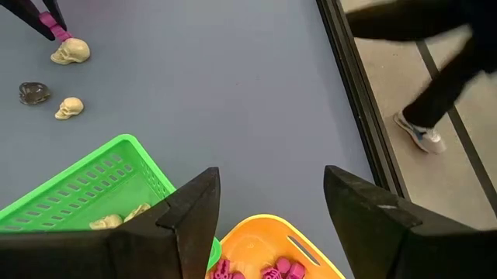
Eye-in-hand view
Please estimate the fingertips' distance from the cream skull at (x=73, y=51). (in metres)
Around 0.24 m
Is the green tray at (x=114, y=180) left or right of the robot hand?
Left
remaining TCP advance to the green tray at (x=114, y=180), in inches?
Around 4 in
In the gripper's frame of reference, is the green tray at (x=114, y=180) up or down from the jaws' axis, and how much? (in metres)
Down by 0.05 m
